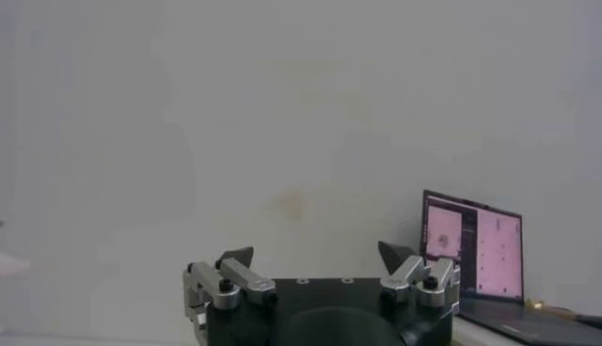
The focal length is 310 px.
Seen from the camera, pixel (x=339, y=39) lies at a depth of 0.81 metres.
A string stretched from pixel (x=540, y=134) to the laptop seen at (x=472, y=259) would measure 0.53 metres.
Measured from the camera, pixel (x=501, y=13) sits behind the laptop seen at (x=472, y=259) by 0.20 metres.
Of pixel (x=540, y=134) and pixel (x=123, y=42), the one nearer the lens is pixel (x=123, y=42).
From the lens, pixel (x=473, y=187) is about 0.90 metres away.
